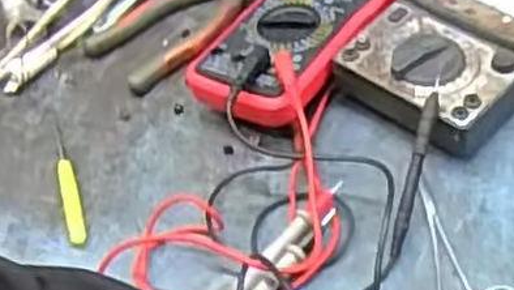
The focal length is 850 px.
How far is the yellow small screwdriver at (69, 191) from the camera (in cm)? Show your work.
Edges: (56, 122), (79, 247)
Actual size across the line of sight ≈ 8.3 cm
Size in pixels = √((79 - 56)² + (247 - 122)²) = 127 px
Distance = focal length × actual size / size in pixels = 850 × 8.3 / 127 = 55.6 cm
